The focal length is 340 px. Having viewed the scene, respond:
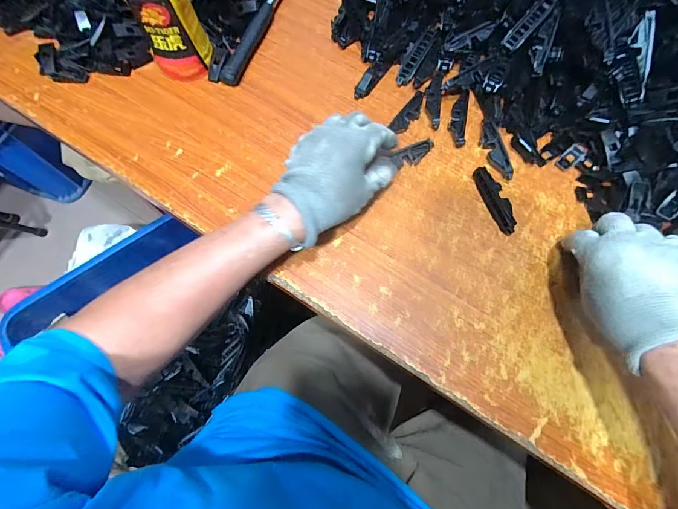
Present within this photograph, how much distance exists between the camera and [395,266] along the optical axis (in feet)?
1.190

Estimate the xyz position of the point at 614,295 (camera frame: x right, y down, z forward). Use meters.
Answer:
(0.221, 0.033, 0.274)

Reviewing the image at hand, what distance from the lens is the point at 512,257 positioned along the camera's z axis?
0.369 m

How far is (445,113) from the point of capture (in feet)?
1.394

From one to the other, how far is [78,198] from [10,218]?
178mm

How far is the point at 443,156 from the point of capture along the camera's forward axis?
0.408m

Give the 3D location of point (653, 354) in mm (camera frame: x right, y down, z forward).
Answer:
(230, 73, 250)

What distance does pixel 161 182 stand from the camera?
38.9cm

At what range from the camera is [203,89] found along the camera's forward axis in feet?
1.420

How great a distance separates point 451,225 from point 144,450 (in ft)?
2.342

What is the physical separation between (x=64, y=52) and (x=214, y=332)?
1.632 ft

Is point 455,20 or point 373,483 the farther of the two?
point 455,20

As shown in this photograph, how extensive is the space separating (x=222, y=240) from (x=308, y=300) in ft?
0.351

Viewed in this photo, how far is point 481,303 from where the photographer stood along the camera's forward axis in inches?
13.80

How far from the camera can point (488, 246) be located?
1.221 feet

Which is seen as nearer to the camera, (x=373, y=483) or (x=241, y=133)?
(x=373, y=483)

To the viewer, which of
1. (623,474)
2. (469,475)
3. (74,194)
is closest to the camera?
(623,474)

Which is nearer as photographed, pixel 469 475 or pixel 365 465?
pixel 365 465

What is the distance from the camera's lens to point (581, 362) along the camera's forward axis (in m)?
0.335

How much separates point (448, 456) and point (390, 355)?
201 millimetres

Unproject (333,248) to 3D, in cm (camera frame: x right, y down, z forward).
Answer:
(-0.6, -0.6, 36.8)

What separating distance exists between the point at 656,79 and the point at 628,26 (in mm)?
66

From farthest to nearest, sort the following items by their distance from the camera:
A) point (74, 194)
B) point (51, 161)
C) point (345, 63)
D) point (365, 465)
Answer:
point (74, 194)
point (51, 161)
point (345, 63)
point (365, 465)
